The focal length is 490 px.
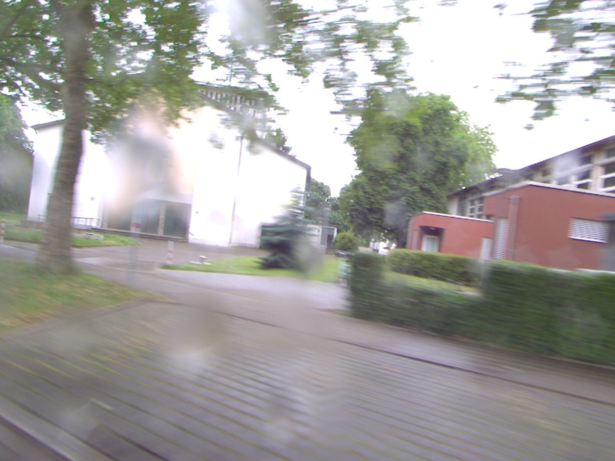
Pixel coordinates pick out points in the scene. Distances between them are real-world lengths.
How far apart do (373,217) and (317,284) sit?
23.7m

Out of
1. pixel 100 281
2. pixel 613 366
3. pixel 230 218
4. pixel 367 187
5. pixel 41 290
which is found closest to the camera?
pixel 613 366

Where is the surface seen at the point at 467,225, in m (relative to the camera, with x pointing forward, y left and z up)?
(32.19, -10.86, 0.32)

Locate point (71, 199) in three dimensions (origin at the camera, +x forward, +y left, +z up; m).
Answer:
(11.45, 5.10, 0.64)

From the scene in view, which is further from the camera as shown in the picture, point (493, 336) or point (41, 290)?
point (41, 290)

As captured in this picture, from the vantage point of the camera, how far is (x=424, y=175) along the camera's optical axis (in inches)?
1546

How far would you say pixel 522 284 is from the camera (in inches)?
327

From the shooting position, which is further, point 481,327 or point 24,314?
point 481,327

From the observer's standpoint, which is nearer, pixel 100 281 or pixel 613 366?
pixel 613 366

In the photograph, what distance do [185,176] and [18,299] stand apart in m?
40.4

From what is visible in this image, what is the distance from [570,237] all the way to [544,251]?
42.4 inches

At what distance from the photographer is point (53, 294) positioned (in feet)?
30.0

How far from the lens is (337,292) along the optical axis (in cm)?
1474

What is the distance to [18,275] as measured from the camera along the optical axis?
10.9m

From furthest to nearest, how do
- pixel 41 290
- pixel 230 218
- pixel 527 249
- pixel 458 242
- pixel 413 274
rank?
pixel 230 218 > pixel 458 242 > pixel 413 274 > pixel 527 249 > pixel 41 290

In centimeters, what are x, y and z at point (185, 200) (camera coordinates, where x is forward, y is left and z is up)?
(4793, 1123, 269)

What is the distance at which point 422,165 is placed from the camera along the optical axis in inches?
1537

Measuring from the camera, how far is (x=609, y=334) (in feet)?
24.2

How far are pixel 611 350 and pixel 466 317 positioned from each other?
8.16 feet

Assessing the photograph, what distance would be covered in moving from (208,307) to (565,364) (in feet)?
22.1

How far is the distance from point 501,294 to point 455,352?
1.58 metres

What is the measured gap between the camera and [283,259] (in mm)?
20786

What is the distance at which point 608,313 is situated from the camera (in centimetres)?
755
